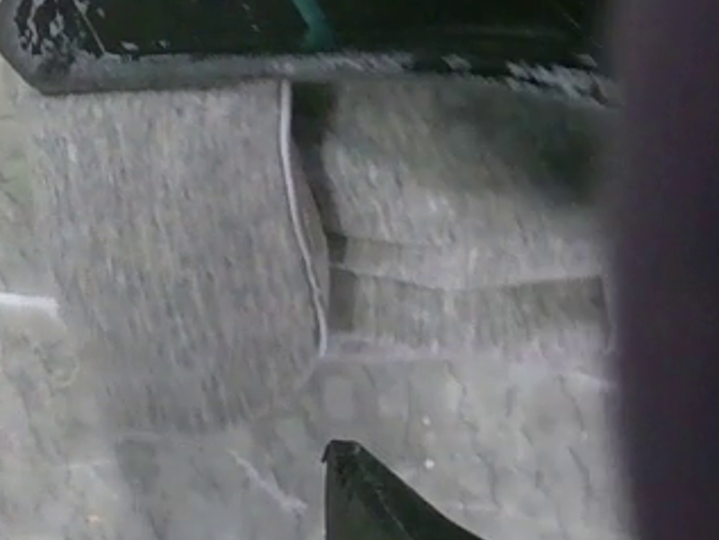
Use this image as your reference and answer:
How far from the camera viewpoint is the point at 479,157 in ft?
0.54

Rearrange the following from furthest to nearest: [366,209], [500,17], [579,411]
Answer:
[579,411], [366,209], [500,17]

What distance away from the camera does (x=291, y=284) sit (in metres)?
0.15

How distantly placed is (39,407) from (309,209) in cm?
7.7

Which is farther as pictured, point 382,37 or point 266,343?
point 266,343

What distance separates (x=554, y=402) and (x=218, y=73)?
11.2cm

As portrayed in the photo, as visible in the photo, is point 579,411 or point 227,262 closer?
point 227,262

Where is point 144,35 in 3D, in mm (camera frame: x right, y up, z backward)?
(-29, 31, -129)

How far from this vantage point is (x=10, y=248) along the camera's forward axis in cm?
17.5

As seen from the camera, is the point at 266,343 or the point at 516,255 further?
the point at 516,255

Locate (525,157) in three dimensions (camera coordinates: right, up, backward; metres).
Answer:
(0.025, 0.018, -0.165)

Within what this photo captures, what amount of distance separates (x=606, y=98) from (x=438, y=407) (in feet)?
0.36

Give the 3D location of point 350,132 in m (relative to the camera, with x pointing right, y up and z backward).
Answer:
(-0.002, 0.022, -0.160)

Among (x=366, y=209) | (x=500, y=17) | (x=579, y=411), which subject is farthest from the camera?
(x=579, y=411)

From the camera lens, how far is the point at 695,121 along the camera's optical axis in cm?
9.4

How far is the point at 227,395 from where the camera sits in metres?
0.15

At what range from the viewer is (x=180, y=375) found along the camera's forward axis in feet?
0.48

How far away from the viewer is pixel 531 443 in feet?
0.70

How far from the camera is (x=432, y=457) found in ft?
0.69

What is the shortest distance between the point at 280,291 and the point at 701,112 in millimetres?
70

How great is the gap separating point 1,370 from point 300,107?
79 mm

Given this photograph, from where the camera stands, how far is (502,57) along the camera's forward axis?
0.353 feet

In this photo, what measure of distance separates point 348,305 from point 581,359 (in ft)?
0.18
